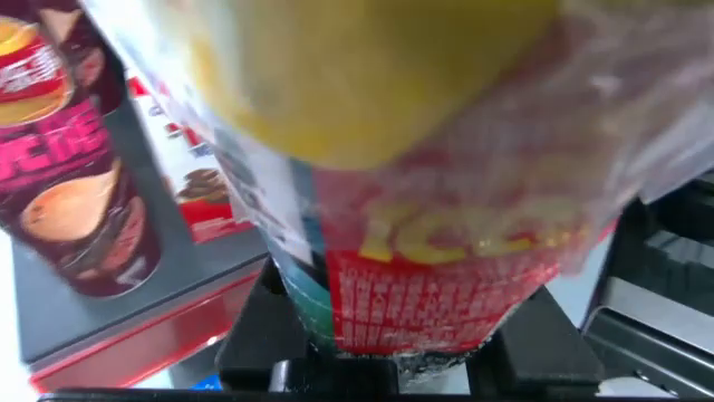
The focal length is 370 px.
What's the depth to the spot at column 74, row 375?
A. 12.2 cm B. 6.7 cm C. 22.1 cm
C.
